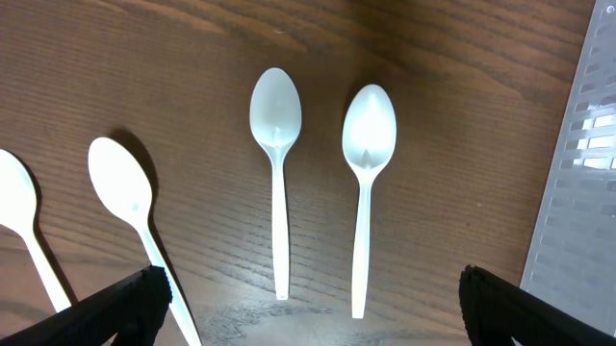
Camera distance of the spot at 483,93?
22.9 cm.
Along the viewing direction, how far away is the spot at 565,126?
22.6 cm.
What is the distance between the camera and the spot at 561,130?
22.8 cm.
